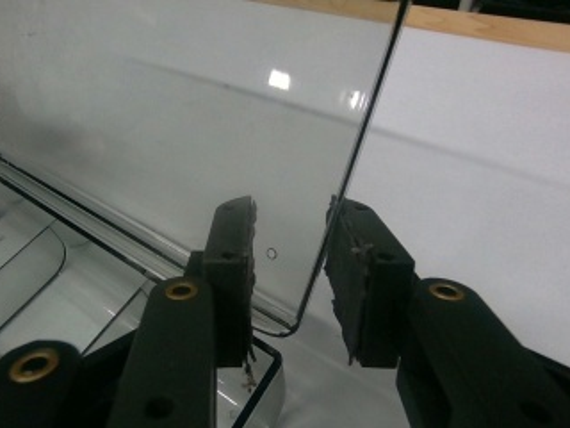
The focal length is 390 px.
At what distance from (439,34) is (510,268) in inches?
7.49

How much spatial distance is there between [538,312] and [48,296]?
0.20m

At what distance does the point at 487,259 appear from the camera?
16.8 centimetres

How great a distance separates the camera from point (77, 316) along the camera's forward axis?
0.16 metres

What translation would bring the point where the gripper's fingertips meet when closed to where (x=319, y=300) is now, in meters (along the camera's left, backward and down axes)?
(-0.015, -0.047, 0.027)

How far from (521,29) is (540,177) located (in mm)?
180

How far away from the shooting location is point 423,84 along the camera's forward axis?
0.25 metres

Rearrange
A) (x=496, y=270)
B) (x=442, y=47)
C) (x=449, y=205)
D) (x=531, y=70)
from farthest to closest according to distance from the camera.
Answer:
(x=442, y=47)
(x=531, y=70)
(x=449, y=205)
(x=496, y=270)

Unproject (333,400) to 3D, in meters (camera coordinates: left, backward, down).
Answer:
(-0.017, -0.136, 0.065)

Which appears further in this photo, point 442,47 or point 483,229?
point 442,47

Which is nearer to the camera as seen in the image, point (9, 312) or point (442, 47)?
point (9, 312)

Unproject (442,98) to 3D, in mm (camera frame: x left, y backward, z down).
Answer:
(-92, -237, -68)

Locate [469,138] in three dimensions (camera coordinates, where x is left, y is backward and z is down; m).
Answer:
(-0.097, -0.214, -0.040)

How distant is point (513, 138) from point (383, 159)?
2.71 inches

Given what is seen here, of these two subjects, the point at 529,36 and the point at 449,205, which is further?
the point at 529,36

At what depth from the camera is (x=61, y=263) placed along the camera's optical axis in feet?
0.56

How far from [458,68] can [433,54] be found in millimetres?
21

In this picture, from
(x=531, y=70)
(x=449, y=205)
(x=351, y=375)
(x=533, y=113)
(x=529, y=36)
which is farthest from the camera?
(x=529, y=36)

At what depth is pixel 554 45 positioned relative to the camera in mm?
291

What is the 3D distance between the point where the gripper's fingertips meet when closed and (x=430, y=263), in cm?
8.4

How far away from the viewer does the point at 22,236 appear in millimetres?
186

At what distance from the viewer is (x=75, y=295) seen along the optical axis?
0.16 meters

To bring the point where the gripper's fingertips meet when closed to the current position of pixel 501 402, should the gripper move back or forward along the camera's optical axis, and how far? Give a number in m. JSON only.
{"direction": "back", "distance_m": 0.061}

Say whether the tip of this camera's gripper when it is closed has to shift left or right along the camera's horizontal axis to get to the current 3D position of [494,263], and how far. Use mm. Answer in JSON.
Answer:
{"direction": "right", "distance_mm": 87}

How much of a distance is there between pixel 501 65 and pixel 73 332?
284mm

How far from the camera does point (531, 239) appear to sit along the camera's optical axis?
173mm

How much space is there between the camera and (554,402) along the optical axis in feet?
0.17
